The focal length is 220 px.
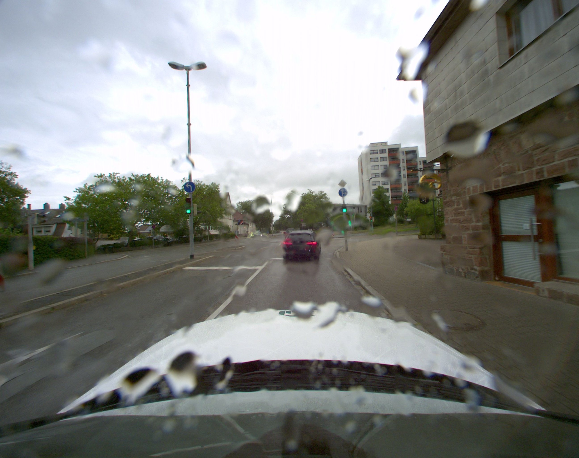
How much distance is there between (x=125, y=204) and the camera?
112 feet

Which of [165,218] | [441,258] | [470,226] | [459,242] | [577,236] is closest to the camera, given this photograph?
[577,236]

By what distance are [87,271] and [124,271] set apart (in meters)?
4.90

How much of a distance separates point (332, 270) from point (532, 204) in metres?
5.34

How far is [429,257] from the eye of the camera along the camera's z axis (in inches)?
348

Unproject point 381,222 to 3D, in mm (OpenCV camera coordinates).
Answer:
(24768, -1540, 60691)

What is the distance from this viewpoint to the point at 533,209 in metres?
4.19

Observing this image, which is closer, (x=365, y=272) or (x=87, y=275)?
(x=87, y=275)

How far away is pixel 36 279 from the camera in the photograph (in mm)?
4032

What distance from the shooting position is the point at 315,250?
9.94 metres

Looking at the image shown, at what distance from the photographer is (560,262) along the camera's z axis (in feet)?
12.8

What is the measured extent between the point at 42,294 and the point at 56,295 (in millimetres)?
183

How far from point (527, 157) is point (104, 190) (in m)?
40.4

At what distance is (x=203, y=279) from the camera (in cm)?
667

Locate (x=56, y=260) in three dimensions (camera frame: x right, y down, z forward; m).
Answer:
(-4.63, 0.63, 4.23)

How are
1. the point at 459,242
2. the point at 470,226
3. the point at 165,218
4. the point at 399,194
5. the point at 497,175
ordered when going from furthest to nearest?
1. the point at 399,194
2. the point at 165,218
3. the point at 459,242
4. the point at 470,226
5. the point at 497,175

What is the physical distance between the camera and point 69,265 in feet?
14.2

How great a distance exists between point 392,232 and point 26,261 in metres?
42.5

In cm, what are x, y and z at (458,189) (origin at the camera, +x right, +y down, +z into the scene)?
(432, -98, 566)

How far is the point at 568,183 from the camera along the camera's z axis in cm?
370

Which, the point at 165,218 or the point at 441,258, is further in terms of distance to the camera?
the point at 165,218

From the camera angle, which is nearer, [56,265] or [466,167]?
[56,265]

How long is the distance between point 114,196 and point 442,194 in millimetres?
40417
